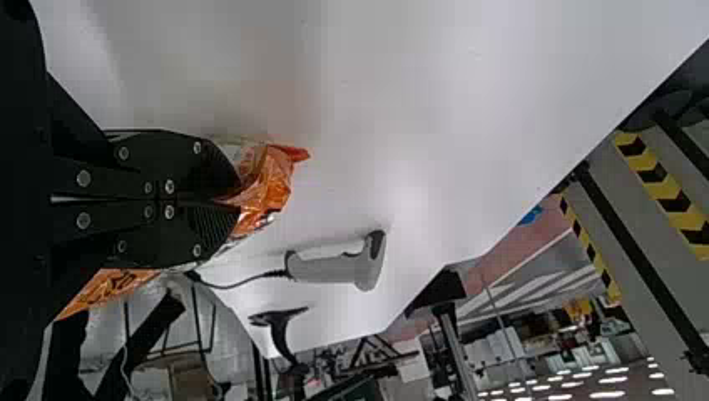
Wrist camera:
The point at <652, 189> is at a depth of 199 cm.
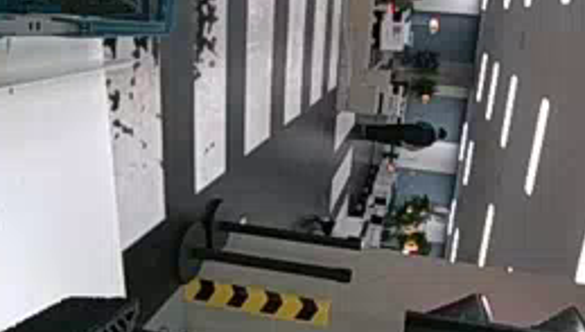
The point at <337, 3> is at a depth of 581 cm.
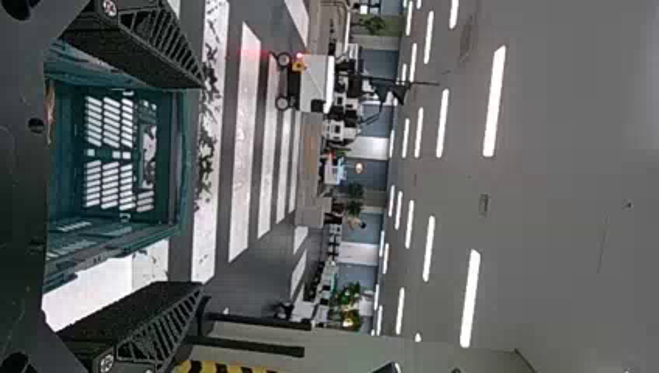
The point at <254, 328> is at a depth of 309 cm.
